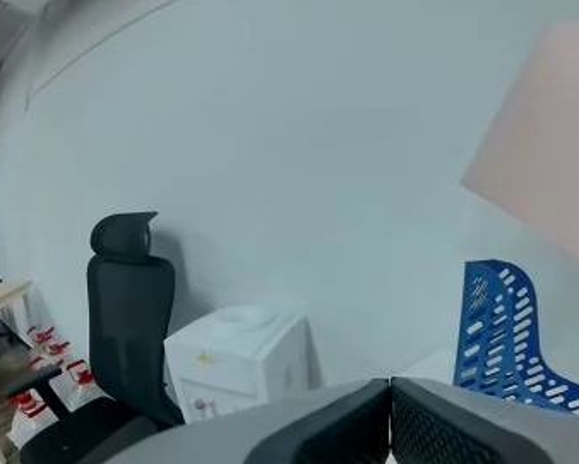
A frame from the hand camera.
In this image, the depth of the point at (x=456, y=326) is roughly 0.638m.
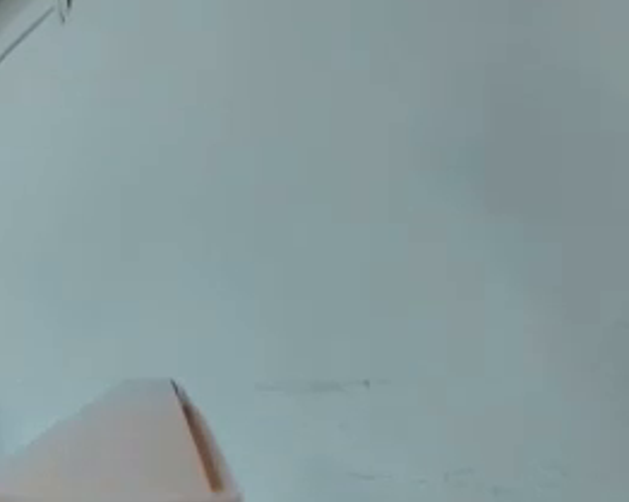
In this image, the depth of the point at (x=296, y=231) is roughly 0.538m.
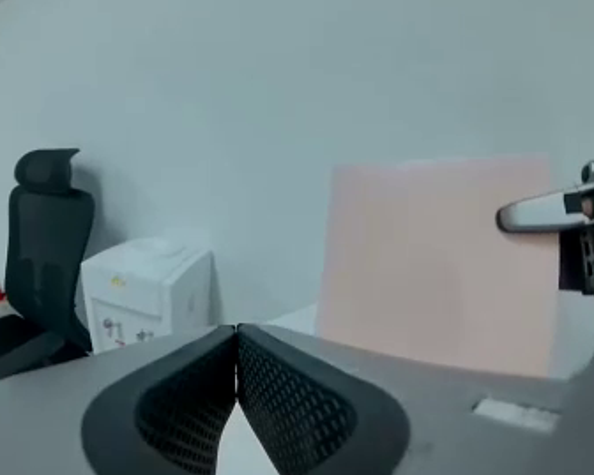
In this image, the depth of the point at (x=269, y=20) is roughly 0.662m.
